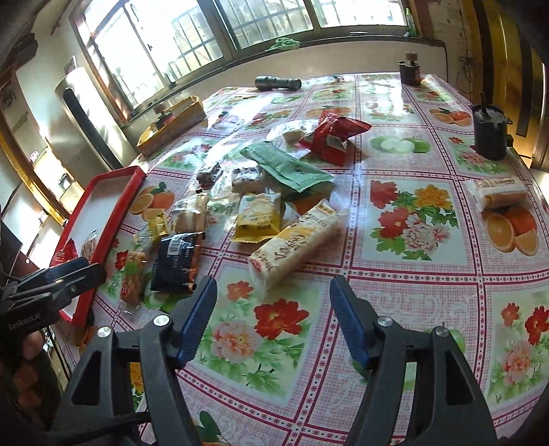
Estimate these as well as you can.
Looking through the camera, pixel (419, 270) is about 13.1 centimeters away.
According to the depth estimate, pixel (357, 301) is 8.6 centimeters from the camera.
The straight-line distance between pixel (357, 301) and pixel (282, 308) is 8.0 centimeters.
